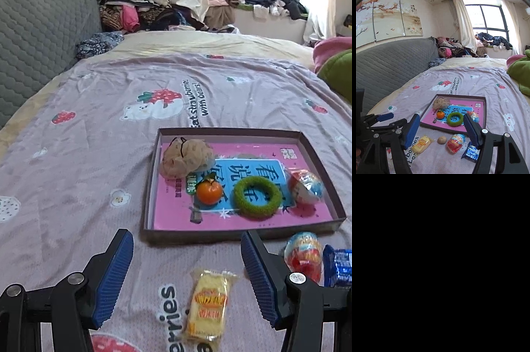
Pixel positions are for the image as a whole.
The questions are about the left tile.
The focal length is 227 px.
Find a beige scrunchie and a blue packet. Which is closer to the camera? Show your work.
Beige scrunchie: pixel (185, 158), depth ~ 35.6 cm
Blue packet: pixel (342, 265), depth ~ 23.4 cm
Depths: 23.4 < 35.6
Answer: blue packet
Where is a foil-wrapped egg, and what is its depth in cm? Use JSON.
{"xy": [305, 185], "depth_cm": 30.7}
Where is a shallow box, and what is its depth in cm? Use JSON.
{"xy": [152, 188], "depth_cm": 34.9}
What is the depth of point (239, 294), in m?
0.239
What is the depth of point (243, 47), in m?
1.069
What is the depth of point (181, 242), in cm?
29.4
